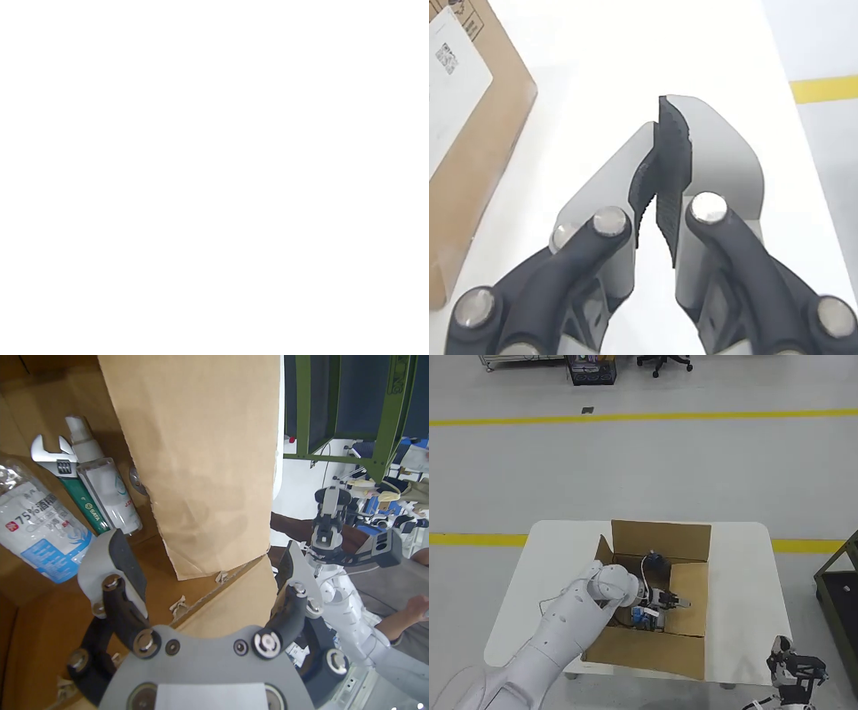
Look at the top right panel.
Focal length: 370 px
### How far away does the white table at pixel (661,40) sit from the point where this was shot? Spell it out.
Forty-two centimetres.

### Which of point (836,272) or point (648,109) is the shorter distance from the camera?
Point (836,272).

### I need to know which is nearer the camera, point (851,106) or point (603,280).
Point (603,280).

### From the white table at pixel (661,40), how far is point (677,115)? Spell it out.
Thirty-four centimetres.

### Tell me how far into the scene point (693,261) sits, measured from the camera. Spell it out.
Nine centimetres.

